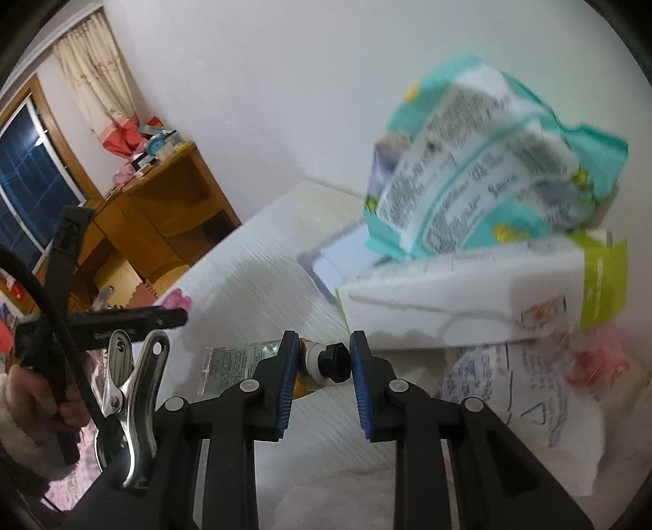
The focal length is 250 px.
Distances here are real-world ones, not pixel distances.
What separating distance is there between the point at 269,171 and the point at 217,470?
56.1 cm

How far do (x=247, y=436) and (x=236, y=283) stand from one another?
273 millimetres

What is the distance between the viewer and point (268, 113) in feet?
1.137

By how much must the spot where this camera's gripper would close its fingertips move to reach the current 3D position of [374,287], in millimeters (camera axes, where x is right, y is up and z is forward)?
(30, 28, 31)

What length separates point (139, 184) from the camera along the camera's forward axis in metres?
0.930

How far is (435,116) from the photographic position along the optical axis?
4.97 inches

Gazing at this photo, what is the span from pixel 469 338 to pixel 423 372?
0.058m

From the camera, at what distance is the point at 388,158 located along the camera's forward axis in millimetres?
173

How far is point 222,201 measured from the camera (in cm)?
116.3

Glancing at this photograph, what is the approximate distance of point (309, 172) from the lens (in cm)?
39.8

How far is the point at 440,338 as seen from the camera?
0.148m

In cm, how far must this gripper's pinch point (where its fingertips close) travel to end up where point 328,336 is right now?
10.6

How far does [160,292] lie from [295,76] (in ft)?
6.456

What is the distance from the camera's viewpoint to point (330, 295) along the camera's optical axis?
23.5cm

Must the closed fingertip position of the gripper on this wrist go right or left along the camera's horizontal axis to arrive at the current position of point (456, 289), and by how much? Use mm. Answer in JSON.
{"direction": "right", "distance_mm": 76}

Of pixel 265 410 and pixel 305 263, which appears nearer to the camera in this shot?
pixel 265 410

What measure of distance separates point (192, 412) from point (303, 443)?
14.1cm

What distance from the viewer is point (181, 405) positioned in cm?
6.5

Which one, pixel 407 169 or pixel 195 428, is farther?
pixel 407 169

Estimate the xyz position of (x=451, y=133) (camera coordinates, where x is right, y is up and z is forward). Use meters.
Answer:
(0.082, 0.092, 0.130)

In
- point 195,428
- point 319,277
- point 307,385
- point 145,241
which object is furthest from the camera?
point 145,241

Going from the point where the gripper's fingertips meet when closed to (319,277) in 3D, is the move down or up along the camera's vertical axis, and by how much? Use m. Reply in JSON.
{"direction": "up", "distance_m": 0.034}

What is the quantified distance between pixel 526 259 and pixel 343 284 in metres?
0.121

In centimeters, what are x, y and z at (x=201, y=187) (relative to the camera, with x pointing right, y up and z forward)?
(-74.9, 51.9, 130.2)

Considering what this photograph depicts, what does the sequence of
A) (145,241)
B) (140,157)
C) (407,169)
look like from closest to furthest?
(407,169), (140,157), (145,241)

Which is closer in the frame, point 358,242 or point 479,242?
point 479,242

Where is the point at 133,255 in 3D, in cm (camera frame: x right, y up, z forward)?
(-153.6, 15.2, 155.3)
